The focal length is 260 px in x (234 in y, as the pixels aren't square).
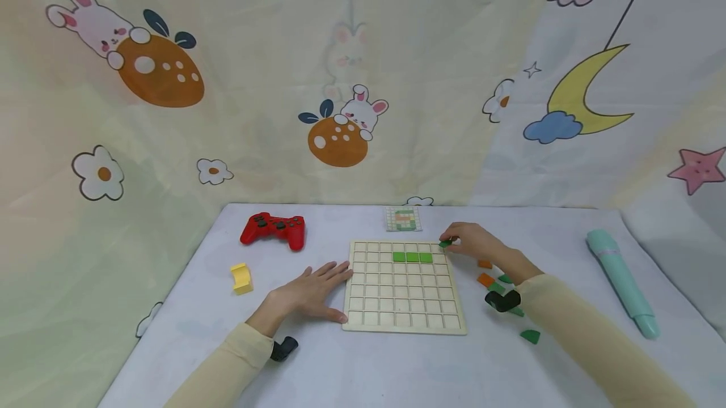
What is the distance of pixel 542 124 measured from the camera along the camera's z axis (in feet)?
1.721

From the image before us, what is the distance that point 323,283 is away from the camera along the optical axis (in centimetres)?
49.1

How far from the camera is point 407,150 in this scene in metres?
0.564

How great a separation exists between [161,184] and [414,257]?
543mm

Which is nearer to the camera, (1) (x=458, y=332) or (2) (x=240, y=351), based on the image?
(2) (x=240, y=351)

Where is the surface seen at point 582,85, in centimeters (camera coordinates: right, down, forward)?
(39.0, -23.2, 46.7)

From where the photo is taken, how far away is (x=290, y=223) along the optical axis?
62.3 cm

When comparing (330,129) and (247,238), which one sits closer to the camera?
(330,129)

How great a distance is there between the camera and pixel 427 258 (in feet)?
1.921

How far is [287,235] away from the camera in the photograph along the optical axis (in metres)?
0.599

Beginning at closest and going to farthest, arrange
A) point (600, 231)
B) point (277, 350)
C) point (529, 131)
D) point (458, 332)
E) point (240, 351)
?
point (240, 351) → point (277, 350) → point (458, 332) → point (529, 131) → point (600, 231)

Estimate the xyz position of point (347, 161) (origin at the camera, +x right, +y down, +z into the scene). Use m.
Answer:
(-0.030, -0.106, 0.596)

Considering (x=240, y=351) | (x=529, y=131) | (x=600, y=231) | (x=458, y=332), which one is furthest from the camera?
(x=600, y=231)

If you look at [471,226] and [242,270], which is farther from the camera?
[242,270]

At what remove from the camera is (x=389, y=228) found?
25.72 inches

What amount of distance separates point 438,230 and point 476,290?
17.3 centimetres

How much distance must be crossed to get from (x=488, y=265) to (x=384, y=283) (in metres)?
0.227

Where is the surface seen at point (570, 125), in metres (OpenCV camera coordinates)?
(0.414, -0.173, 0.524)

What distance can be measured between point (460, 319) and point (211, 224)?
61.8 centimetres

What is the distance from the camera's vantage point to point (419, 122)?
51.0cm

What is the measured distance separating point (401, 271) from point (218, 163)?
50.9 cm

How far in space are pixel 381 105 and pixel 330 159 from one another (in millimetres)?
181

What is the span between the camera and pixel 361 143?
1.843 ft
